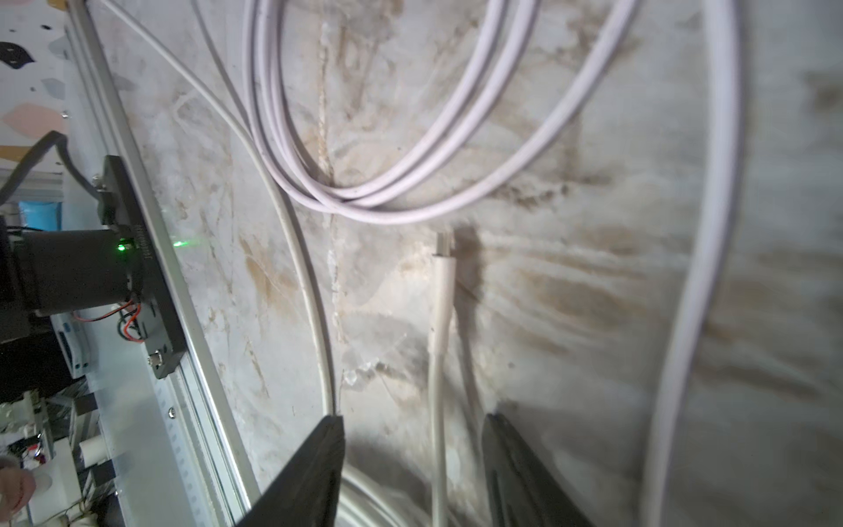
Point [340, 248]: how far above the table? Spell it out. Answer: Zero centimetres.
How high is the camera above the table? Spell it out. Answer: Nine centimetres.
